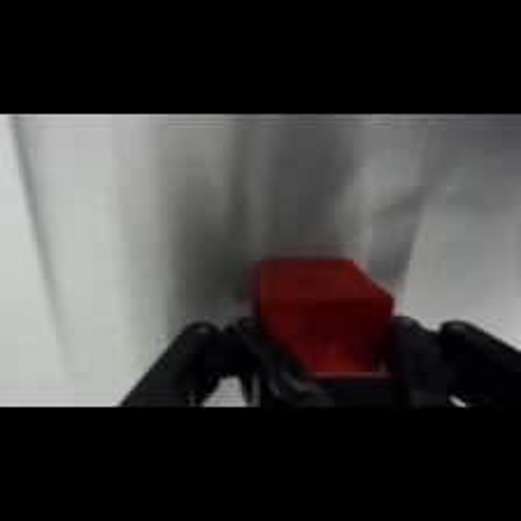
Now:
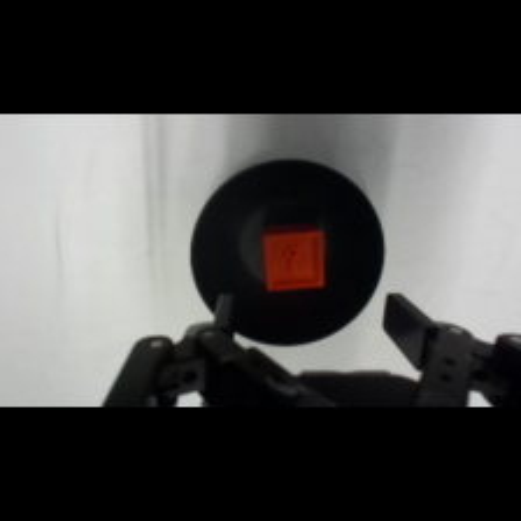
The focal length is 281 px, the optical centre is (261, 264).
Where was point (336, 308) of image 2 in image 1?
out of view
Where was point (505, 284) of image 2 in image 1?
out of view
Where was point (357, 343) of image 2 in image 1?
out of view
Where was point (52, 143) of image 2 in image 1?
out of view
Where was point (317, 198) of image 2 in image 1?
out of view
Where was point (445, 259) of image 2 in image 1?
out of view
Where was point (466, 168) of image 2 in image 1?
out of view
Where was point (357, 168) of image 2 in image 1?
out of view
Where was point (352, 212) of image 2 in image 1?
out of view
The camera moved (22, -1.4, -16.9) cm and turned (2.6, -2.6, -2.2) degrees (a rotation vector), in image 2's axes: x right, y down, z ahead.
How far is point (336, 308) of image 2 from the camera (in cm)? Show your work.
Match in image 1: out of view, so can't triangulate
Depth ≈ 28.6 cm
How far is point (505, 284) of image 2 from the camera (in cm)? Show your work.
Match in image 1: out of view, so can't triangulate
Depth ≈ 32.3 cm
